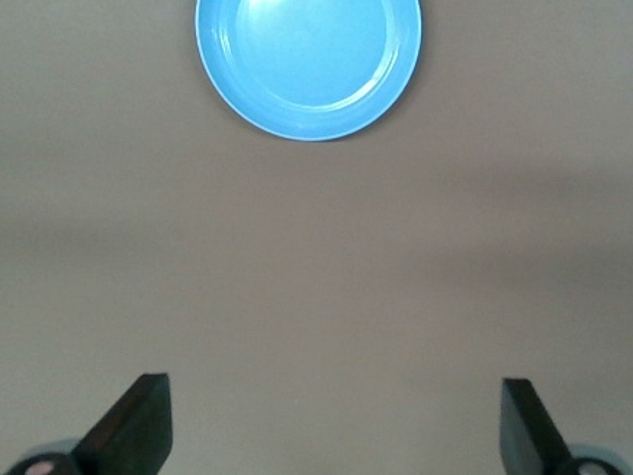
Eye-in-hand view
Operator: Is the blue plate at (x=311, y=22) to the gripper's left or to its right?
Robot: I'm going with left.
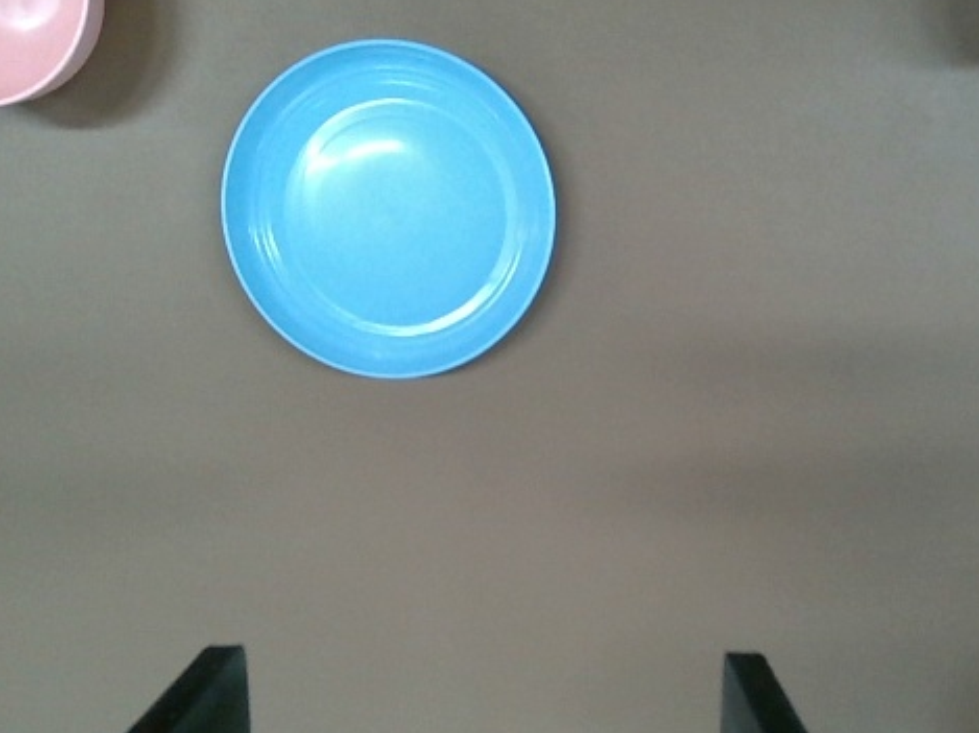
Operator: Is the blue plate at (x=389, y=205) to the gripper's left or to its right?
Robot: I'm going with left.
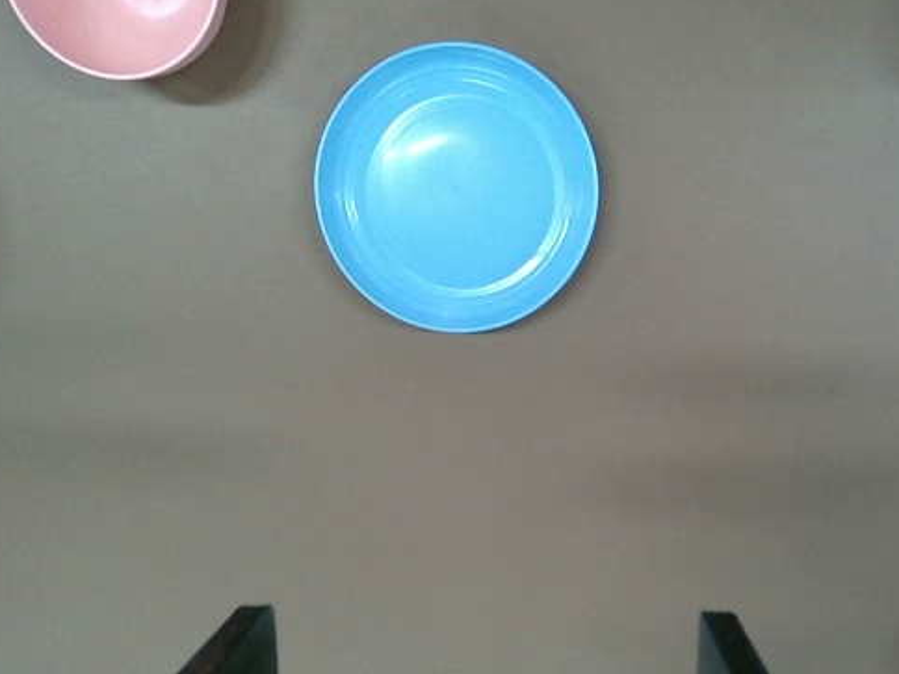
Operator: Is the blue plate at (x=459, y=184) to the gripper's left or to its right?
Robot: I'm going with left.
